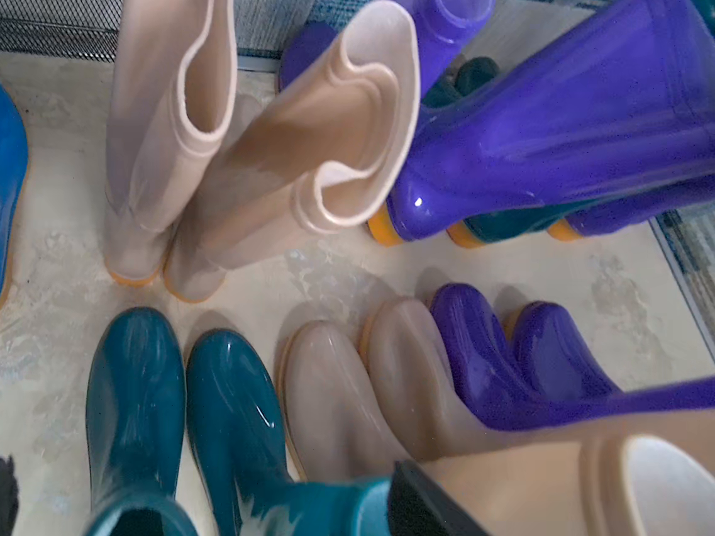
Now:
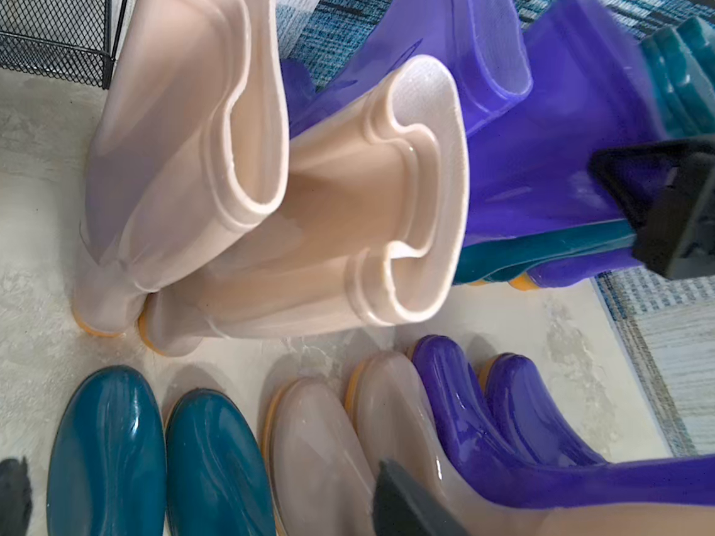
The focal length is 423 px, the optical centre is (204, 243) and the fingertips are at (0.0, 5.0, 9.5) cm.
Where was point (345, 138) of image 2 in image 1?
[316, 84]
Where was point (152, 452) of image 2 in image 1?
[171, 377]
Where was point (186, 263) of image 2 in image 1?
[172, 199]
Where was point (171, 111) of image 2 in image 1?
[160, 73]
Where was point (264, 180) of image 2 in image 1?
[213, 115]
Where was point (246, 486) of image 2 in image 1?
[254, 406]
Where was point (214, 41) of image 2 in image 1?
[191, 8]
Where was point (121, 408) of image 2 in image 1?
[144, 340]
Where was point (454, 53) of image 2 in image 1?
out of view
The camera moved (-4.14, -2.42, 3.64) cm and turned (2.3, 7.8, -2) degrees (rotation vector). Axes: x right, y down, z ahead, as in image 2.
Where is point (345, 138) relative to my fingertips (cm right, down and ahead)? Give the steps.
In image 1: (316, 84)
Lens distortion: small
Without the rotation = (316, 84) rotated by (-2.3, -7.8, 2) degrees = (260, 110)
Parallax in x = 260 - 345 = -85 px
Pixels from centre = 260 - 204 = 56 px
Depth = (focal length * move right - pixels from centre * move ahead) / parallax = (423 * (-4.14) - 56 * 3.64) / (-85) = (-1751.22 - 203.84) / (-85) = -1955.06 / (-85) = 23.0 cm
Right of the camera ~ 7.7 cm
Down from the camera ~ -5.4 cm
From the fingertips = (right, down, depth) - fingertips = (7.7, -5.4, 23.0) - (0.0, 5.0, 9.5) = (7.7, -10.4, 13.5) cm
Is that point where the fingertips would close? no
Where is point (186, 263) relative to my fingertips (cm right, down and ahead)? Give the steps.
In image 1: (172, 199)
Lens distortion: small
Without the rotation = (172, 199) rotated by (-2.3, -7.8, 2) degrees = (115, 213)
Parallax in x = 115 - 186 = -71 px
Pixels from centre = 115 - 204 = -89 px
Depth = (focal length * move right - pixels from centre * move ahead) / parallax = (423 * (-4.14) - (-89) * 3.64) / (-71) = (-1751.22 - (-323.96)) / (-71) = -1427.26 / (-71) = 20.1 cm
Right of the camera = (x - centre x) * depth / focal length = (186 - 204) * 20.1 / 423 = -0.9 cm
Down from the camera = (y - centre y) * depth / focal length = (263 - 243) * 20.1 / 423 = 1.0 cm
From the fingertips = (right, down, depth) - fingertips = (-0.9, 1.0, 20.1) - (0.0, 5.0, 9.5) = (-0.9, -4.0, 10.6) cm
Is that point where the fingertips would close? no
